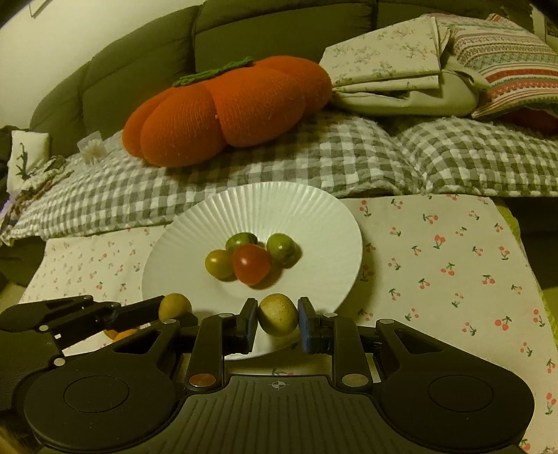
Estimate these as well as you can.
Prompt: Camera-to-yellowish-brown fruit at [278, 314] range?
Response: 5 inches.

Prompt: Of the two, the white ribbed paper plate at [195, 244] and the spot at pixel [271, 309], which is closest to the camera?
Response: The spot at pixel [271, 309].

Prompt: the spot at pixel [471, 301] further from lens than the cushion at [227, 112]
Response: Nope.

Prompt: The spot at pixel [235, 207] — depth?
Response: 12 inches.

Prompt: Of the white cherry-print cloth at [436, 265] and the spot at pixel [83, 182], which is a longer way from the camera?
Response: The spot at pixel [83, 182].

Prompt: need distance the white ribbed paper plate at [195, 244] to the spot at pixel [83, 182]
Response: 15 inches.

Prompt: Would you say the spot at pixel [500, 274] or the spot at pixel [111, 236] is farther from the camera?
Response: The spot at pixel [111, 236].

